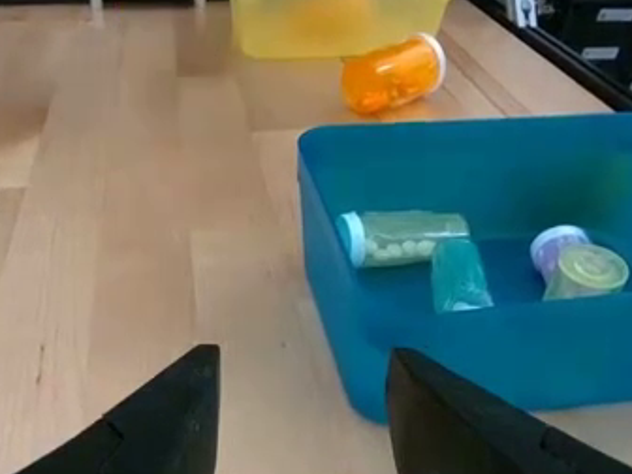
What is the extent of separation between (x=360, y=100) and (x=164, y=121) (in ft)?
0.456

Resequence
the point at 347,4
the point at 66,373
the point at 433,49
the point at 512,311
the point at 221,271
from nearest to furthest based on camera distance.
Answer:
1. the point at 512,311
2. the point at 66,373
3. the point at 221,271
4. the point at 433,49
5. the point at 347,4

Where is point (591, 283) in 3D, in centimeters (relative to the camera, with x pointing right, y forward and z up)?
(9.3, 21.9, -1.6)

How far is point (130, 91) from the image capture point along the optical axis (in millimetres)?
462

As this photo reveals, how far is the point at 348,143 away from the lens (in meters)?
0.286

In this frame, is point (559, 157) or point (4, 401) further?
point (559, 157)

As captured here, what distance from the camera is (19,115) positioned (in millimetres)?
416

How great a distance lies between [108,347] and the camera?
9.92 inches

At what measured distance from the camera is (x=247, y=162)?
0.388 m

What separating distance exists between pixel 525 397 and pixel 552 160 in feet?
0.458

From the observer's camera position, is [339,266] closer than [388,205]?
Yes

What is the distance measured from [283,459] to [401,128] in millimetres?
158

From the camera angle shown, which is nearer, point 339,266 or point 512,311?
point 512,311

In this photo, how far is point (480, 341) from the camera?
0.200 m

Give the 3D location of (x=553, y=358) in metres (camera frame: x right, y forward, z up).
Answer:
(0.081, 0.217, -0.042)

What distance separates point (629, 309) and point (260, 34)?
15.56 inches

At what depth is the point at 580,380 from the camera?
0.234 metres

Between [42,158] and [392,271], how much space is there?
0.230 meters

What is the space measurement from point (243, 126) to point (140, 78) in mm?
116

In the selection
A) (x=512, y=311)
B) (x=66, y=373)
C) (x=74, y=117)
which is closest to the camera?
(x=512, y=311)

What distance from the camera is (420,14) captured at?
0.537 meters

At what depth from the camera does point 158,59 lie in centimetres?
51.8

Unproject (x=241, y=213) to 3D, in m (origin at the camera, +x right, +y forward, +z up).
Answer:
(-0.043, 0.342, 0.013)
